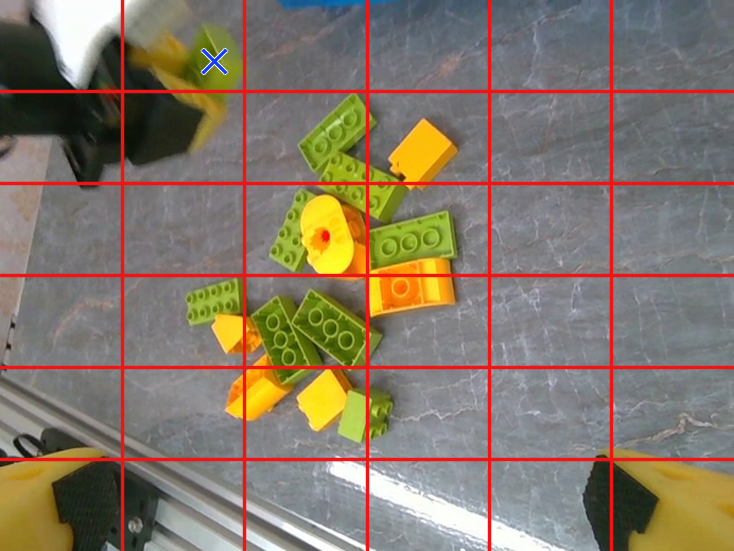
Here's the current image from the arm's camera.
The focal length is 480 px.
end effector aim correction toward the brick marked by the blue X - Left 0.084 m, then up 0.071 m
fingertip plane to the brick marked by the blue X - 0.262 m
